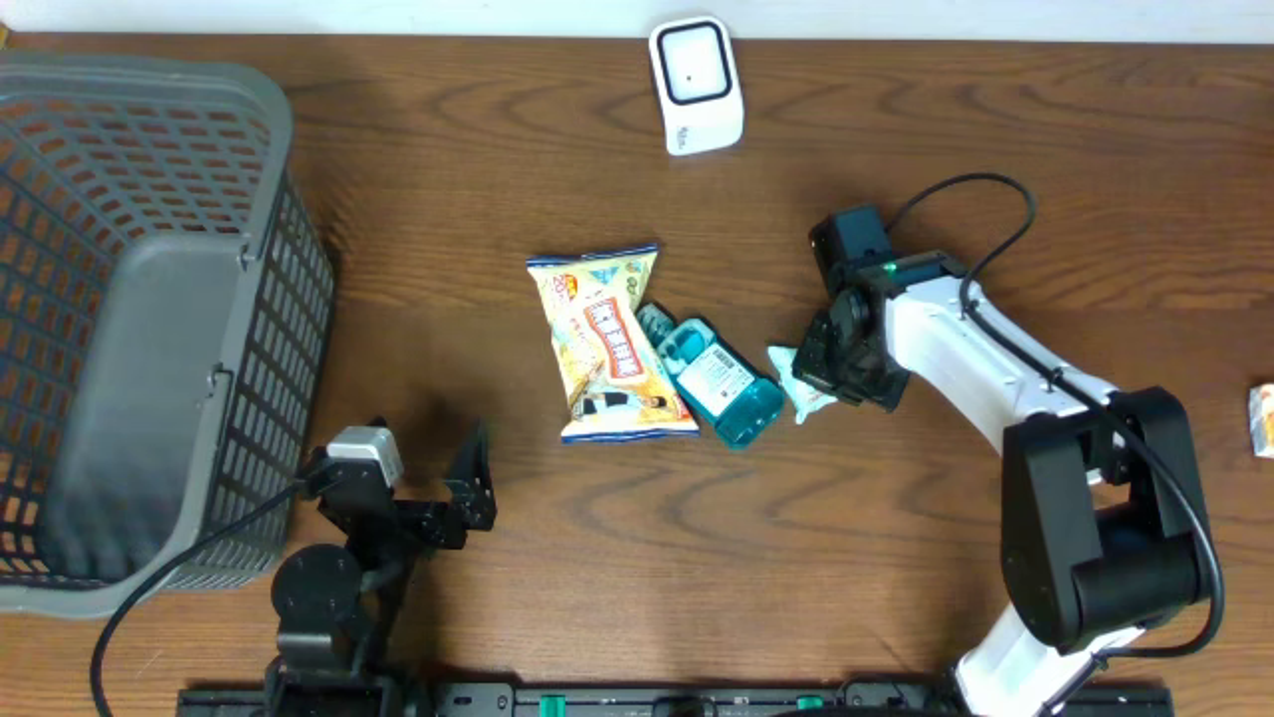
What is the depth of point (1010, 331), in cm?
57.4
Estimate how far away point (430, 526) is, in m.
0.697
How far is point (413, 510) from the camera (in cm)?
68.0
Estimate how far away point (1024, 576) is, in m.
0.506
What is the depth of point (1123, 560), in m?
0.478
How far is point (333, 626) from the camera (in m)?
0.573
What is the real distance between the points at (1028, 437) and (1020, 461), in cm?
1.3
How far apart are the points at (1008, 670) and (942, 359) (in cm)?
21.6
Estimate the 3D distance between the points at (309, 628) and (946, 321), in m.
0.454
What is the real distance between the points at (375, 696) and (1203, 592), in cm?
51.7
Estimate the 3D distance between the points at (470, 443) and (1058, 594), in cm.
43.3
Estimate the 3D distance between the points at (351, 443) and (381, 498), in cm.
6.6
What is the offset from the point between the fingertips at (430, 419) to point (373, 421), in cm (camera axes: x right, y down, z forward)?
-4.8, 0.2, -0.1
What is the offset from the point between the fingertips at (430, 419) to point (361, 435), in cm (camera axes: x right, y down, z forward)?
-5.4, 1.2, -1.6
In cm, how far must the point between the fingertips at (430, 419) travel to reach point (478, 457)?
5.8
